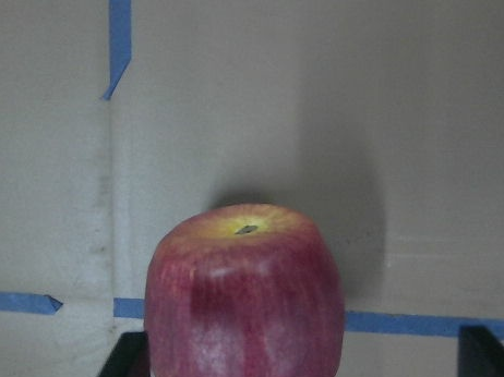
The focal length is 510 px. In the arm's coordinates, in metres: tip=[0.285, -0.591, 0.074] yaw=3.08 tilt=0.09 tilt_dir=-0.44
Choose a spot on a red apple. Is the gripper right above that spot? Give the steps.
Red apple: at (244, 295)
Going straight down, the gripper lands at: (301, 328)
Offset right in the image ≈ -0.018 m
Offset up in the image ≈ 0.013 m
Image right, in the arm's axes = (cos(yaw), sin(yaw)) = (cos(3.08), sin(3.08)) = (-0.998, 0.062)
Image up, in the arm's axes = (-sin(yaw), cos(yaw)) = (-0.062, -0.998)
Move = offset right × image right + offset up × image up = -0.018 × (-0.998, 0.062) + 0.013 × (-0.062, -0.998) = (0.017, -0.014) m
Goal = tip + move = (0.285, -0.591) + (0.017, -0.014) = (0.302, -0.605) m
Distance to move = √(0.017² + (-0.014)²) = 0.022 m
Lined up (within 0.02 m)? 0.022 ≥ 0.02, so no
